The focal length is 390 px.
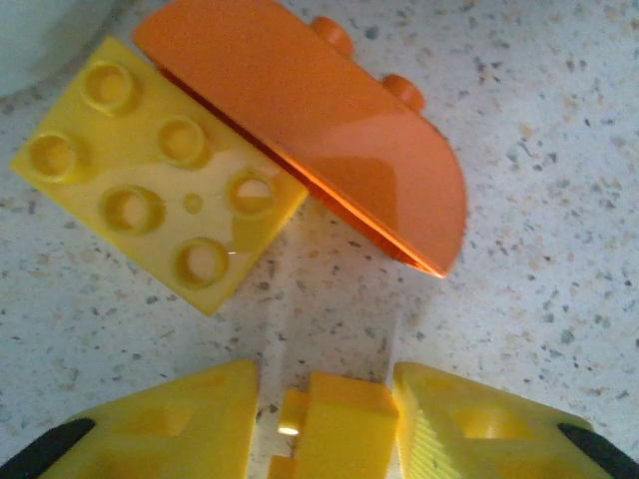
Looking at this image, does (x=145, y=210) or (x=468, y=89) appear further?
(x=468, y=89)

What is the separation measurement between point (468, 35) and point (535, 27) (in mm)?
17

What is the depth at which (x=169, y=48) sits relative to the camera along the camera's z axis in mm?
61

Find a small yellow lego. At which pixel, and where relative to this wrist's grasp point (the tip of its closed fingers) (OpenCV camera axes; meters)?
(344, 430), offset (0.004, 0.004, -0.017)

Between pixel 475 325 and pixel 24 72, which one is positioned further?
pixel 475 325

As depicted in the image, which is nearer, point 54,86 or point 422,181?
point 422,181

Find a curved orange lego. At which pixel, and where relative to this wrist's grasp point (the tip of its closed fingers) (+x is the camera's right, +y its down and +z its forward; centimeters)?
[319,111], offset (-0.1, -5.5, -3.1)

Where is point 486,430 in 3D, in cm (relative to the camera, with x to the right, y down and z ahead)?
(3.1, 3.5, 7.1)

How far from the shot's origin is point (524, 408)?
2.64 inches

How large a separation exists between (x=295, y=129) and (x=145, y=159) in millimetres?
30

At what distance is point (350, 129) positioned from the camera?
0.062 m

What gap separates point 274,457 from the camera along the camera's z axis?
8.8cm

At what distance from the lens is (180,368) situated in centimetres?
9.4

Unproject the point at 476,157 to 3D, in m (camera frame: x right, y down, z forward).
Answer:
(0.039, -0.020, 0.095)

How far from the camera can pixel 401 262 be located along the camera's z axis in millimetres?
95

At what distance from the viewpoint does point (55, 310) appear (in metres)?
0.092

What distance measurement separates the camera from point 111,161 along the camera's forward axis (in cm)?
7.2

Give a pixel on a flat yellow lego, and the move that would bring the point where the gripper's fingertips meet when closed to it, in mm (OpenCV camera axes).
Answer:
(161, 170), offset (-31, -47, -21)
